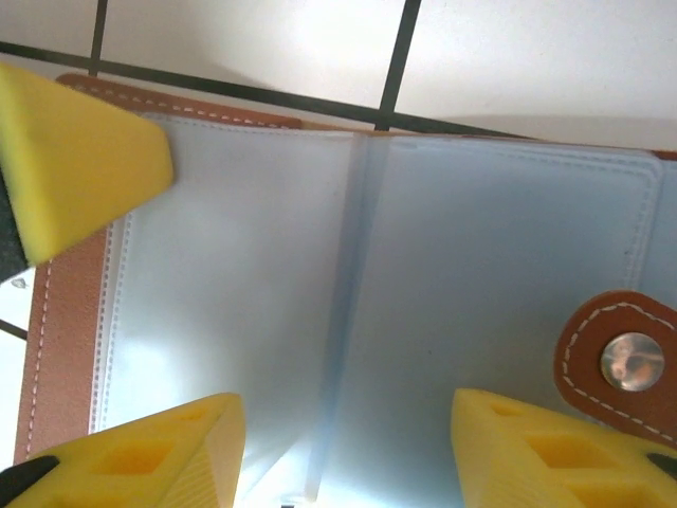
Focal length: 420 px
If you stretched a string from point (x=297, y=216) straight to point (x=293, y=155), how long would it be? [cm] 1.6
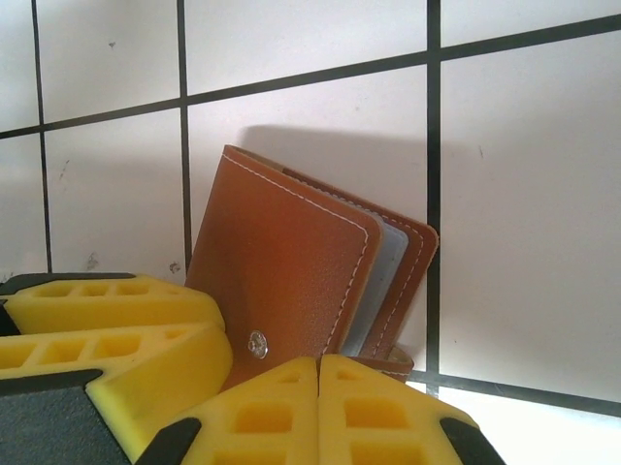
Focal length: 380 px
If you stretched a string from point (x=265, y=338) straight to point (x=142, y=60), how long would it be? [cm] 13.3
